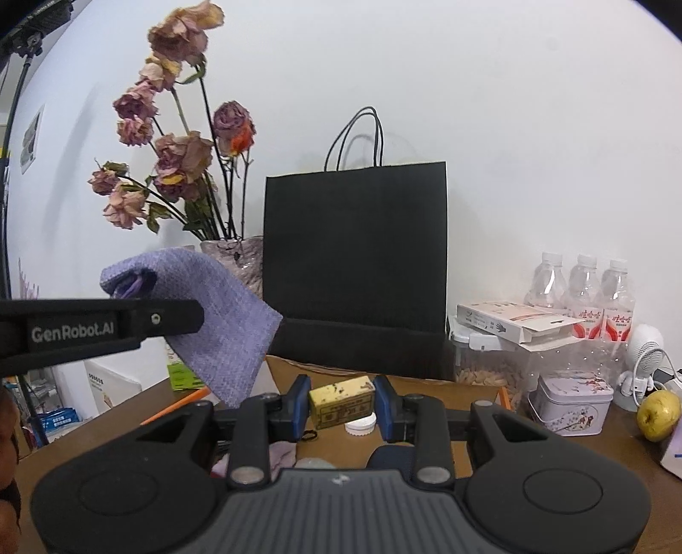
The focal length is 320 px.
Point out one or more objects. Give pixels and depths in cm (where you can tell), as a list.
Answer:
- pouch [213, 315]
- white cap [361, 425]
- small tin [573, 403]: 30.0 cm
- small yellow block [342, 403]: 12.7 cm
- flat carton [512, 324]: 31.1 cm
- open cardboard box [472, 390]: 34.0 cm

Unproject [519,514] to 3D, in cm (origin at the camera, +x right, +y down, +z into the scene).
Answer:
(3.1, 3.6, 4.0)

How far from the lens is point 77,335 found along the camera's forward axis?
6.1 cm

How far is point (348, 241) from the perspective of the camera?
38.6cm

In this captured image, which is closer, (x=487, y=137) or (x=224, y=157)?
(x=224, y=157)

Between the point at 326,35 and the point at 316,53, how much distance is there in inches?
1.85

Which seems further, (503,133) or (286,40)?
(286,40)

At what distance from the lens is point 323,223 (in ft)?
1.293

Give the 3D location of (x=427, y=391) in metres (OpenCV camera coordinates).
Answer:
(0.102, 0.101, 0.361)

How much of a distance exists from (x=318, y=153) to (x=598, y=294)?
19.80 inches

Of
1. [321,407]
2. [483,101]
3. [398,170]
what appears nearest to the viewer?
[321,407]

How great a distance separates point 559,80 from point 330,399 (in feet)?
1.869

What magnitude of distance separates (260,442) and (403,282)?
31.7 cm

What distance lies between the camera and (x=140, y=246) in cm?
67.4

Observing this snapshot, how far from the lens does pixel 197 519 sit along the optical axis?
4.0 cm

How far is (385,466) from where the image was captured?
270 mm

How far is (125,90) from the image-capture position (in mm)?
609

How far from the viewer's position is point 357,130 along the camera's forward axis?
454 millimetres
